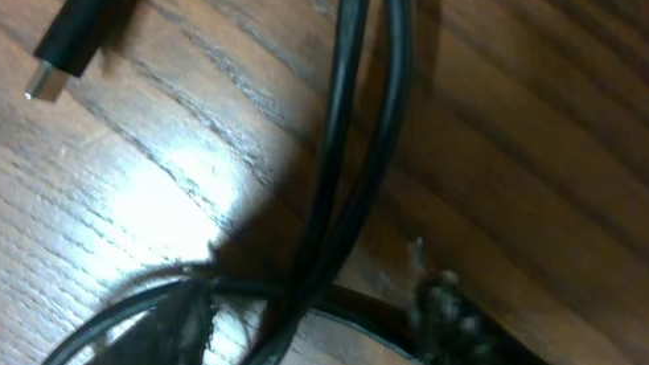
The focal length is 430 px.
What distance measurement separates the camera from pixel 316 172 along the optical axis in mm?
91

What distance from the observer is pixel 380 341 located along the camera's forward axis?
4.00 inches

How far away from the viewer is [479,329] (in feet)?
0.236

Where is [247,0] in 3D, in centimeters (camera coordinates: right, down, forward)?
(-1.5, -3.6, 8.4)

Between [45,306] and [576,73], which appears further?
[45,306]

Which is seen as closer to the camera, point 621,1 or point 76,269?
point 621,1

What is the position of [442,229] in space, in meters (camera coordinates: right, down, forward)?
(0.025, 0.010, 0.094)

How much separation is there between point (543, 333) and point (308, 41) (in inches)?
3.24

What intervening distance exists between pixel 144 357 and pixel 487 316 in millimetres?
57

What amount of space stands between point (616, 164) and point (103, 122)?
0.108 m

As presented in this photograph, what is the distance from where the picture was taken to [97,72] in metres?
0.089

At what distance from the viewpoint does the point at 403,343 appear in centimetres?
10.1

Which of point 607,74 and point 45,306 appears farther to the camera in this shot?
point 45,306

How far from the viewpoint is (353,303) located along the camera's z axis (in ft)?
0.328

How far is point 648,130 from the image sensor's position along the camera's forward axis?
86 millimetres

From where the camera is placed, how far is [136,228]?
3.89 inches

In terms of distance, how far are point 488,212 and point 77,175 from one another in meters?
0.092

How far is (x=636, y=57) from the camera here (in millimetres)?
82

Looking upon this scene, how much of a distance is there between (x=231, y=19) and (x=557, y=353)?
0.102 metres

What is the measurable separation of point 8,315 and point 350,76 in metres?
0.107

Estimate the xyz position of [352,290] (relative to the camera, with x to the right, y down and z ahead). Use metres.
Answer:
(0.006, 0.024, 0.099)
